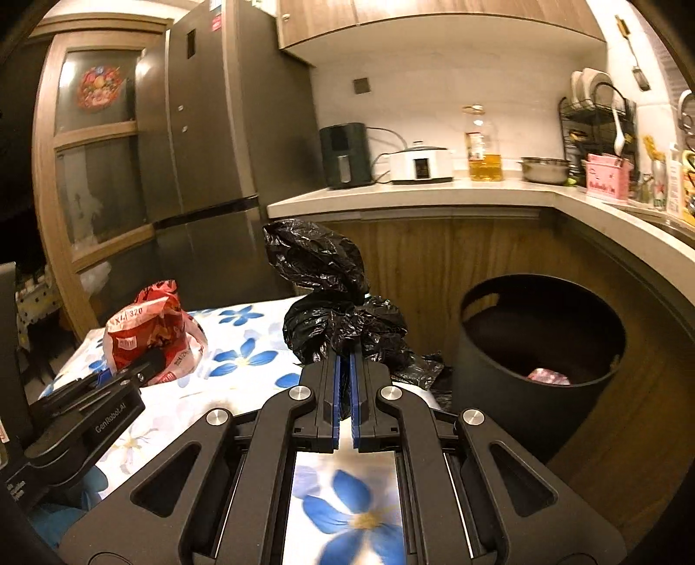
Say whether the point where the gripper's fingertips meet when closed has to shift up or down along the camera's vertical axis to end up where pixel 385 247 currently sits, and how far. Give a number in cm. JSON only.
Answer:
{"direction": "up", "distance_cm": 13.4}

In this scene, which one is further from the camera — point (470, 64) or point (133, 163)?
point (133, 163)

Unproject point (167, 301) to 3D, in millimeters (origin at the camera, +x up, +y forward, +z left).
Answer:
(-17, 155, 124)

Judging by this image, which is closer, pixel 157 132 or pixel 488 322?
pixel 488 322

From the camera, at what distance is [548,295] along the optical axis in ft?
1.000

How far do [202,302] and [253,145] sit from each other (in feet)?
2.434

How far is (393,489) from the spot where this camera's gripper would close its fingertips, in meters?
0.149

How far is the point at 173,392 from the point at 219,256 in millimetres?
764

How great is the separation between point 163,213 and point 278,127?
659 millimetres

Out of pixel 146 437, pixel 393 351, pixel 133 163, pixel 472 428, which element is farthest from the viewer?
pixel 133 163

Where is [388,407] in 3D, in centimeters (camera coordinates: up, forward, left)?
(-4.1, 7.6, -1.4)

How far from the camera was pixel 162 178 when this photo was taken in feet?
3.024

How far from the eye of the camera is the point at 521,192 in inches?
24.35

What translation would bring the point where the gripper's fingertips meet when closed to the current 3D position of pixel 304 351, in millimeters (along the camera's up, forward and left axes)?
(-3, 6, 22)

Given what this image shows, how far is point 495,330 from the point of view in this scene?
13.88 inches

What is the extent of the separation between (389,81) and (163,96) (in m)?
1.084

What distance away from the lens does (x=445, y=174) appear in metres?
0.945

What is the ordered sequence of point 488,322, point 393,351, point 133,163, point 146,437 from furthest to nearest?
point 133,163, point 488,322, point 146,437, point 393,351

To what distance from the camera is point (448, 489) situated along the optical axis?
4.3cm

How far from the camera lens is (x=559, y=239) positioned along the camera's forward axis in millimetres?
596

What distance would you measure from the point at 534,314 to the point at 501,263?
0.480 meters

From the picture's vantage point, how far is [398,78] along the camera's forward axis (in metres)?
1.040

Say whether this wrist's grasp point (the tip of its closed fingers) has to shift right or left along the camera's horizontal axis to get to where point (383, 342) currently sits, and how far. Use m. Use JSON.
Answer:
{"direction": "right", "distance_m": 0.019}

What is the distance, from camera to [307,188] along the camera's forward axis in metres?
1.200

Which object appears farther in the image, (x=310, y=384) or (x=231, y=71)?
(x=231, y=71)

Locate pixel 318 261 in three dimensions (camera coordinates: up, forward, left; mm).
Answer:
(8, 140, 14)

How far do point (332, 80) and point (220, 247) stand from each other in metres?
1.058
